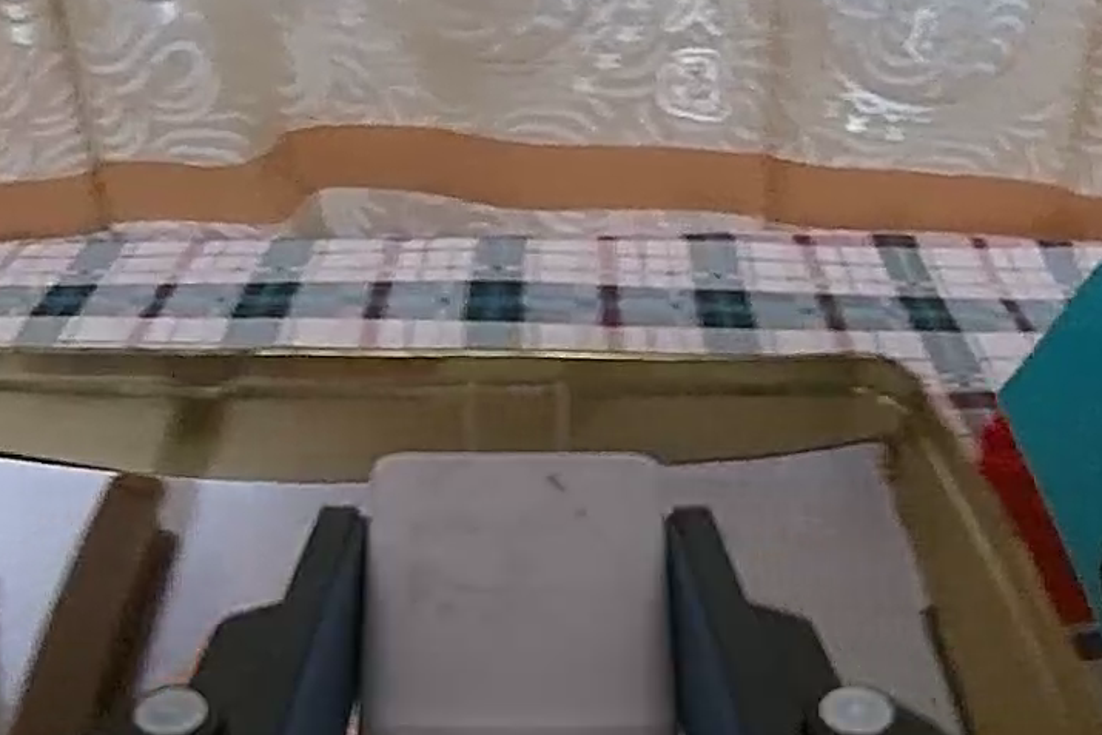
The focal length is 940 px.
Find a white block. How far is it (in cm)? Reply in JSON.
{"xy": [520, 708], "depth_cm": 9.7}
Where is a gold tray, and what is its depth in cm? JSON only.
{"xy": [253, 415], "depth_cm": 24.2}
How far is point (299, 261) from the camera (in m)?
0.367
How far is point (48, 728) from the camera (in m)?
0.156
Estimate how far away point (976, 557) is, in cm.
19.3
